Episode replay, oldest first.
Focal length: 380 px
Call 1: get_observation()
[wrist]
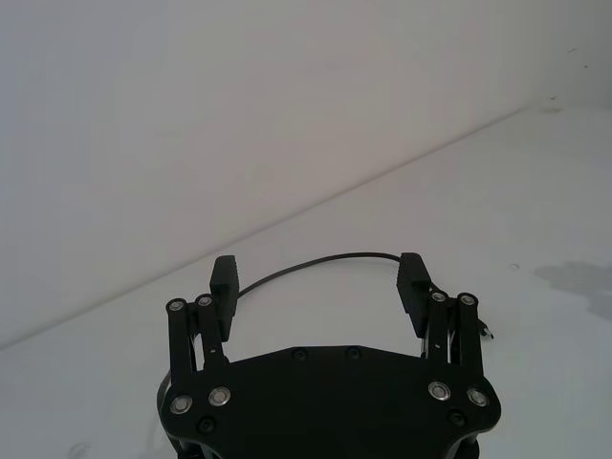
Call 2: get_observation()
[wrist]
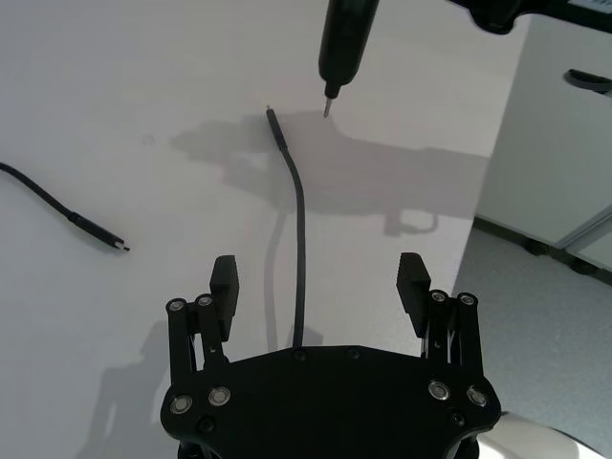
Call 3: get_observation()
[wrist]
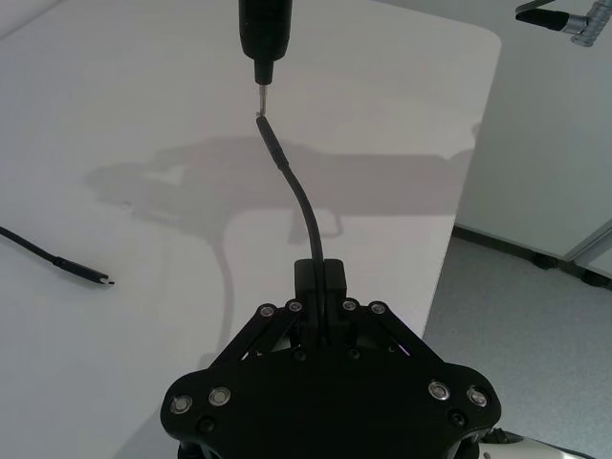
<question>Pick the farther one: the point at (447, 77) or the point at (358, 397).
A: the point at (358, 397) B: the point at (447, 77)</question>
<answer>B: the point at (447, 77)</answer>
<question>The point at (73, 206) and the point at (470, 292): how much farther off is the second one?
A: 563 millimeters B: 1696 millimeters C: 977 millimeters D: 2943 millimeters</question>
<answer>C: 977 millimeters</answer>
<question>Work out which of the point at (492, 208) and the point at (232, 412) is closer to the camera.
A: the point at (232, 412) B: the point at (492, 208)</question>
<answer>A: the point at (232, 412)</answer>
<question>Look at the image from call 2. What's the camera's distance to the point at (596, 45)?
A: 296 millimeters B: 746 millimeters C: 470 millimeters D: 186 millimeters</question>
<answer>B: 746 millimeters</answer>
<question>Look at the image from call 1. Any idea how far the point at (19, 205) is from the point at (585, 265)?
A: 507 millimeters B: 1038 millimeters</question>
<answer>A: 507 millimeters</answer>
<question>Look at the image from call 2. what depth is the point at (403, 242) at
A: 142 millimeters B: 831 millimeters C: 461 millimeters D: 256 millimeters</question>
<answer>D: 256 millimeters</answer>
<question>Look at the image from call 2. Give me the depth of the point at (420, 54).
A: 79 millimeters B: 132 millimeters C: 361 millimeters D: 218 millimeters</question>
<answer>C: 361 millimeters</answer>
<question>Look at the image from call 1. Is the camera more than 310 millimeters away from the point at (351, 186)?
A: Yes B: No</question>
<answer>A: Yes</answer>
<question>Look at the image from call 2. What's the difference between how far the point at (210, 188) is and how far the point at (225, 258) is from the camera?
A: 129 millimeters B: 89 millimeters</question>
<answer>B: 89 millimeters</answer>
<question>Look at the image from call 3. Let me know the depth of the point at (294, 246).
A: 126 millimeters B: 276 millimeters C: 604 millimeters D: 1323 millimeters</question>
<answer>B: 276 millimeters</answer>
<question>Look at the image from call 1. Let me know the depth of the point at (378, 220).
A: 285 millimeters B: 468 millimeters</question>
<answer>B: 468 millimeters</answer>
